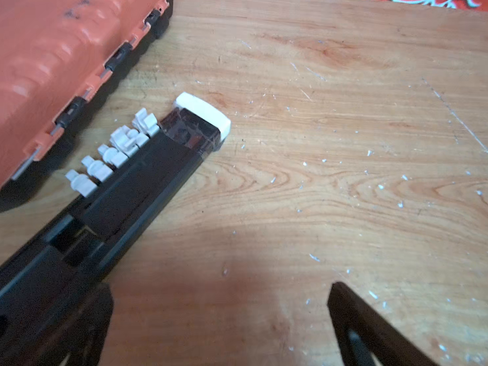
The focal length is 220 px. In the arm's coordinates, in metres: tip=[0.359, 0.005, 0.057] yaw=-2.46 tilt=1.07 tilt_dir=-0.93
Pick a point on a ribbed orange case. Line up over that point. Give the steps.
Ribbed orange case: pixel (1, 79)
Spot straight below the gripper: (213, 302)
Gap right in the picture ≈ -0.121 m
Gap up in the picture ≈ 0.093 m
Picture right, in the arm's axes = (cos(yaw), sin(yaw)) = (cos(-2.46), sin(-2.46)) = (-0.777, -0.630)
Picture up, in the arm's axes = (-sin(yaw), cos(yaw)) = (0.630, -0.777)
Move = gap right * picture right + gap up * picture up = -0.121 * (-0.777, -0.630) + 0.093 * (0.630, -0.777) = (0.153, 0.004) m
Target = tip + move = (0.359, 0.005) + (0.153, 0.004) = (0.512, 0.009) m
Length of the move = sqrt(0.153^2 + 0.004^2) = 0.153 m
Lined up to begin with (within 0.02 m)? 0.153 >= 0.02, so no
